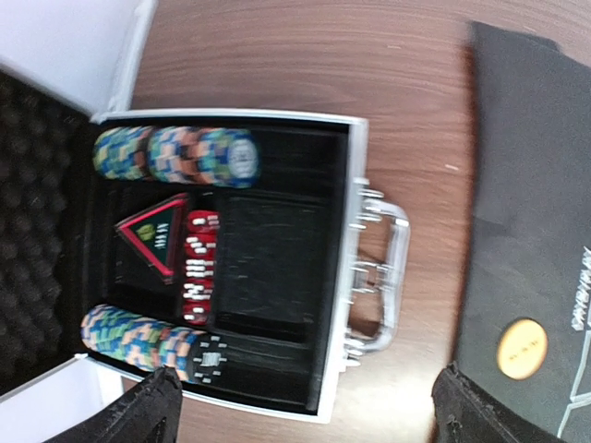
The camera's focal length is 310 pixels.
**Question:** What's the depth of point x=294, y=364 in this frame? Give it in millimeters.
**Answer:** 204 mm

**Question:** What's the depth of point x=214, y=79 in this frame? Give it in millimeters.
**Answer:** 227 mm

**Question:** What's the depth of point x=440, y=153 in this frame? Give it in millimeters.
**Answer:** 212 mm

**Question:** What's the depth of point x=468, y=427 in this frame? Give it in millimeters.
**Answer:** 68 mm

